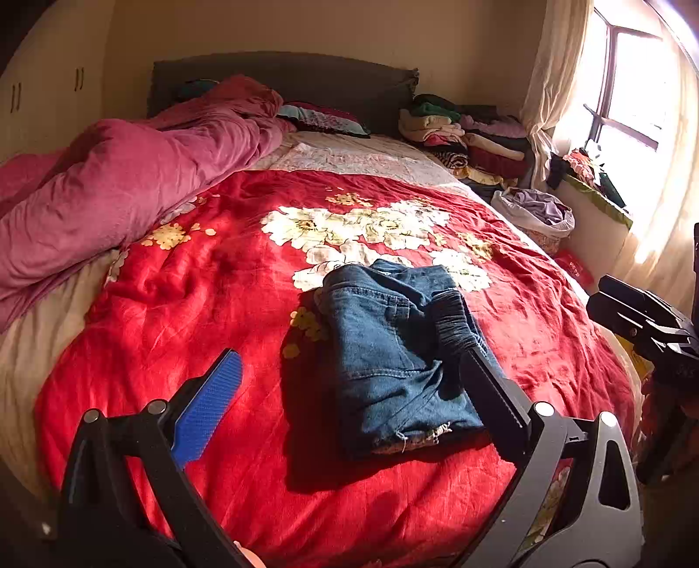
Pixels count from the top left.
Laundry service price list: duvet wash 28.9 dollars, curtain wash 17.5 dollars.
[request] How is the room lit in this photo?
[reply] Bright daylight comes in through the window on the right, leaving other parts of the room in shadow.
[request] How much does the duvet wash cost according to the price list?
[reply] 28.9 dollars
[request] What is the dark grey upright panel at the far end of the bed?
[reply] A headboard
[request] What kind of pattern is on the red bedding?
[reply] It has a pattern of large cream and yellow flowers.
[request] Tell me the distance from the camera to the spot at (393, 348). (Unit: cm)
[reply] around 22.8 cm
